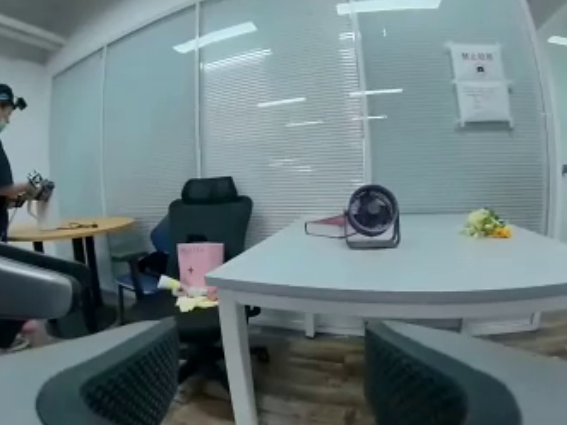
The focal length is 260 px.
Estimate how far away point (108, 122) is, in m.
2.114
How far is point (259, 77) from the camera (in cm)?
159.7
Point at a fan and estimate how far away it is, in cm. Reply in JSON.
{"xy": [374, 209], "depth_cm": 74.8}
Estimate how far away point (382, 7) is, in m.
1.303
